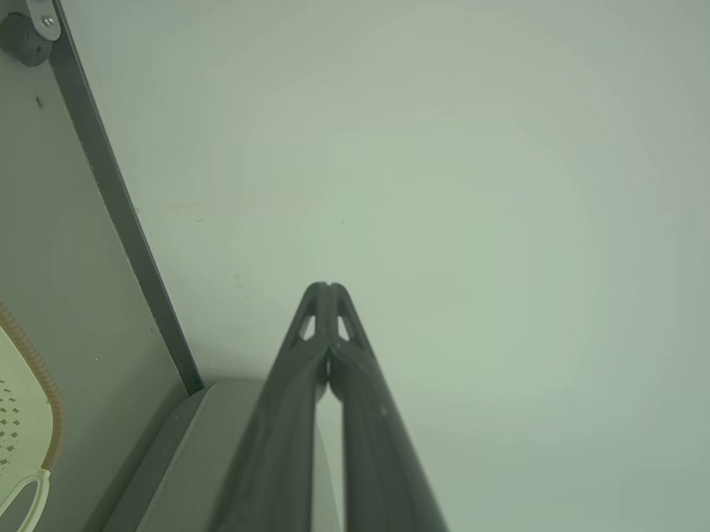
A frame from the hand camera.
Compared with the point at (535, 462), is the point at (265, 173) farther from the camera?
no
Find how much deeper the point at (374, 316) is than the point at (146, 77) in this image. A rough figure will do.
approx. 18 cm
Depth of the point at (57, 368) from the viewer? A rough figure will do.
approx. 50 cm
